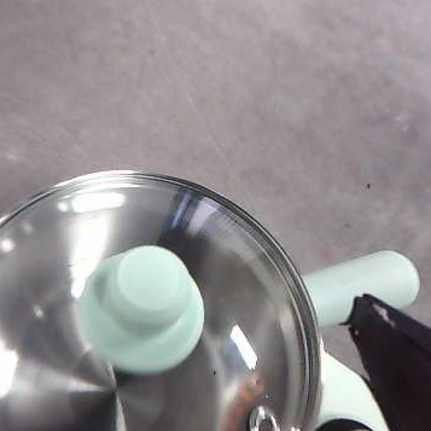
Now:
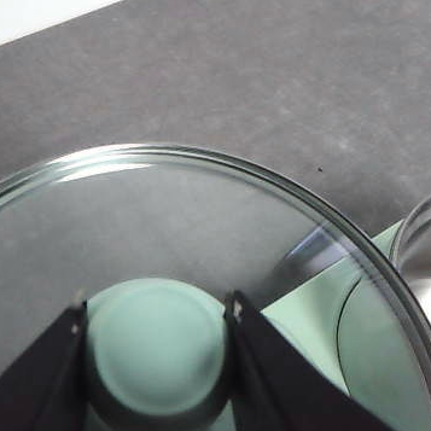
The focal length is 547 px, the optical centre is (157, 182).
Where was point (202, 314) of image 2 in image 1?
moved
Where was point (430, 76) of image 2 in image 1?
[104, 62]
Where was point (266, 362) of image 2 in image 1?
on the gripper
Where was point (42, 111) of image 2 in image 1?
out of view
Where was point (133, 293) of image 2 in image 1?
moved
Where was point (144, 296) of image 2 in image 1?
moved
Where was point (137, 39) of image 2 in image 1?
out of view
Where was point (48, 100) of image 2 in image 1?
out of view
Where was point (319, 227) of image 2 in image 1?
moved
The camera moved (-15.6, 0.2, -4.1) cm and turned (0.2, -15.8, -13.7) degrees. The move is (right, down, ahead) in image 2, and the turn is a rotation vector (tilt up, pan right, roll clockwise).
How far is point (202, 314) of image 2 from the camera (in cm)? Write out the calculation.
Same point in image 1: it moved, so can't triangulate
Estimated depth ≈ 10.8 cm
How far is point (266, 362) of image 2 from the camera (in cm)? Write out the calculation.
Same point in image 1: it moves with the camera, so can't triangulate
Estimated depth ≈ 8.9 cm
